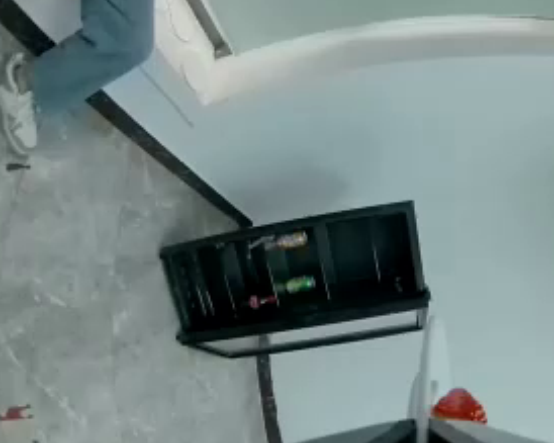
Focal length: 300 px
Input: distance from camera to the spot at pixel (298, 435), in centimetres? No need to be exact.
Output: 168 centimetres
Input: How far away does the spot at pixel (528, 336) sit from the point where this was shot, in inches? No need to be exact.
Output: 48 inches
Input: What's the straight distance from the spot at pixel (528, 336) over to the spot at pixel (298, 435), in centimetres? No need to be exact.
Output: 156 centimetres
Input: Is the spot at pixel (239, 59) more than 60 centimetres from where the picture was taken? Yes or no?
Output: yes
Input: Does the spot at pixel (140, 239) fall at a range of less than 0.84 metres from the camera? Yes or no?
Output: no
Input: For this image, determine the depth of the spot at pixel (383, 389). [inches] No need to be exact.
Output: 60 inches
